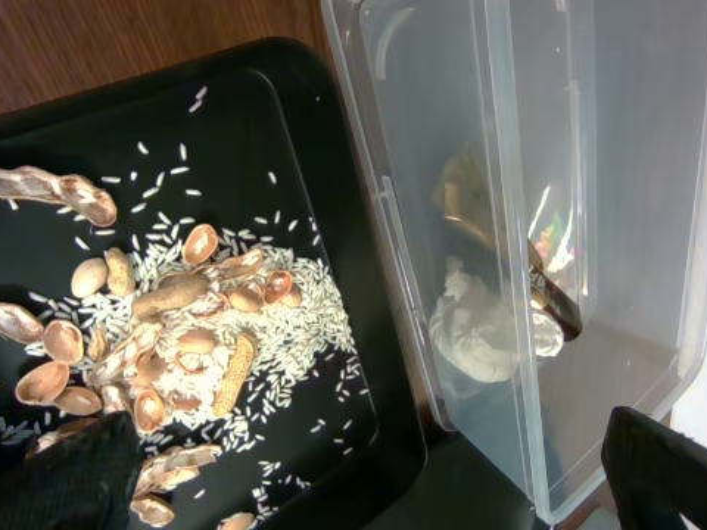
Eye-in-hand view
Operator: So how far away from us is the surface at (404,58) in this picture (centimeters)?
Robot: That's 24.1 cm.
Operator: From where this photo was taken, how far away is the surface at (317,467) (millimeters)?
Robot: About 308 mm.
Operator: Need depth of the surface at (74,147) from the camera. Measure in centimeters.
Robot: Approximately 18.6 cm.
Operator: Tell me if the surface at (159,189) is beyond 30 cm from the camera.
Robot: Nope
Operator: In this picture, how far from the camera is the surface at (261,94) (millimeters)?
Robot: Roughly 217 mm.
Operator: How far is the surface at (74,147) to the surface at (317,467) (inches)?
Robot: It comes to 9.0 in.
